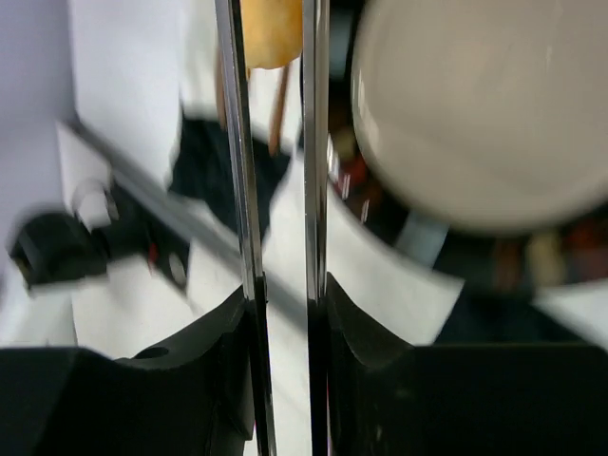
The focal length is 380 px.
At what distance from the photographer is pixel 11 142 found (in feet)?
1.921

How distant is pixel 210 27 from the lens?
0.309 m

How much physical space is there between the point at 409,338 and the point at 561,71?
0.180 metres

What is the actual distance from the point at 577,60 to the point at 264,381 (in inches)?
7.22

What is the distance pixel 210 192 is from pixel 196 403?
0.331 m

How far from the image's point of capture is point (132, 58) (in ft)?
1.379

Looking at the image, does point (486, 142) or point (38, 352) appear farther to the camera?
point (486, 142)

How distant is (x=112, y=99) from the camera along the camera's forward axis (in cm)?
47.6

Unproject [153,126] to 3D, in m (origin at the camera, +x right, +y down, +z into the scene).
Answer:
(-0.175, -0.119, 0.428)

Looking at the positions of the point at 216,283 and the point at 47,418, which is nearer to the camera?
the point at 47,418

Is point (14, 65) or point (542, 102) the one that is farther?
point (14, 65)

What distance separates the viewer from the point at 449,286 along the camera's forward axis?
9.06 inches

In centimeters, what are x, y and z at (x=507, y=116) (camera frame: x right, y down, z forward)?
(10.0, -5.7, 18.5)

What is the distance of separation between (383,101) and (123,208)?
17.13 inches

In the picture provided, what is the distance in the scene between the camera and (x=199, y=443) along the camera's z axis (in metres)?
0.064

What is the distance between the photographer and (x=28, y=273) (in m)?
0.397

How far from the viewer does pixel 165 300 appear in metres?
0.535

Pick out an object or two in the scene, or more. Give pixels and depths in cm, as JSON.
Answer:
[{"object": "plate", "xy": [484, 124], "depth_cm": 19.3}]
